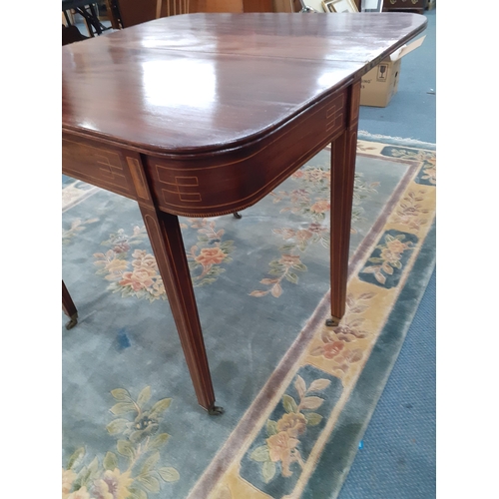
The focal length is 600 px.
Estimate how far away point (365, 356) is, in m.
1.906
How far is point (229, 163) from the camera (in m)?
1.299
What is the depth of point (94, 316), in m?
2.166
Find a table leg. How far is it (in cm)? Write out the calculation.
Position in the image: (342, 204)
Edge pixels: (334, 325), (350, 86)
Size in the image = √((350 - 334)² + (325 - 86)²) = 240 px
Real size ≈ 70.5 cm
Distance from the camera = focal length · real size / size in the image = 600 · 70.5 / 240 = 176.2 cm
